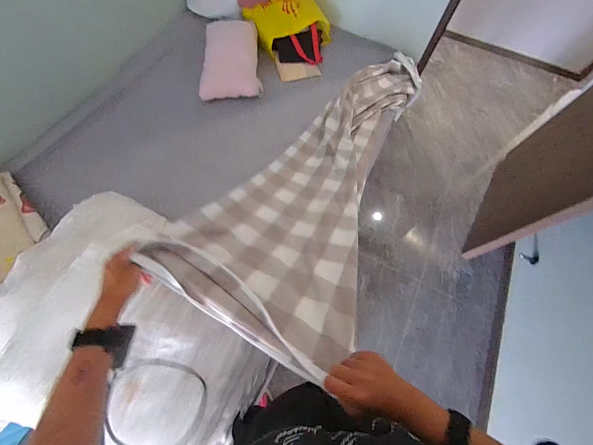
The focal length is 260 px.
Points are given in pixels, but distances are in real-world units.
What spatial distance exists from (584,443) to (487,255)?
84.5 centimetres

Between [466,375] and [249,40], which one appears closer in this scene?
[249,40]

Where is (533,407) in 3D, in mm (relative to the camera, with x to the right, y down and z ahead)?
(1003, 781, 1078)

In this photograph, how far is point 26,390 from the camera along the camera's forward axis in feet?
1.70

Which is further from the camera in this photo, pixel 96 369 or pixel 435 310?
pixel 435 310

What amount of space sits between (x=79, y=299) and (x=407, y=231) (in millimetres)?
1575

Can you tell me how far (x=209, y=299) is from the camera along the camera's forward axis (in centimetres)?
47.0

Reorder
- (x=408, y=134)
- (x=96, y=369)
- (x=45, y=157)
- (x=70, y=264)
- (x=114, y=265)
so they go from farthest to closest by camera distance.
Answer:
(x=408, y=134), (x=45, y=157), (x=70, y=264), (x=114, y=265), (x=96, y=369)

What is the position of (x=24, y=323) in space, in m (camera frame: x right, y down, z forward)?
(-0.597, 0.222, 0.560)

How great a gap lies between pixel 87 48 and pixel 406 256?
1.80 metres

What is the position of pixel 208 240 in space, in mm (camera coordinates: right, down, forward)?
(-196, 40, 568)

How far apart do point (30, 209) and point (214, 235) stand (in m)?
0.73

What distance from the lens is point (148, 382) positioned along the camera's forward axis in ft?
1.78

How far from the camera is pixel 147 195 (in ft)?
3.23

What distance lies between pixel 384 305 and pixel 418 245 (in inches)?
17.34

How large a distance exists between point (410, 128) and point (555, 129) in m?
0.77

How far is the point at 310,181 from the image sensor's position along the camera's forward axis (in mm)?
894

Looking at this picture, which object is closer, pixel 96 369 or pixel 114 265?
pixel 96 369

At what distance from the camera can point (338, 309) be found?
19.21 inches

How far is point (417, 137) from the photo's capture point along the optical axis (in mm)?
1854

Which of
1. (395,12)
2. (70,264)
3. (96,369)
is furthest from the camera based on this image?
(395,12)

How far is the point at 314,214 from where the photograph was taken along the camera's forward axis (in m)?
0.76

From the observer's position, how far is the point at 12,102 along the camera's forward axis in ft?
2.91
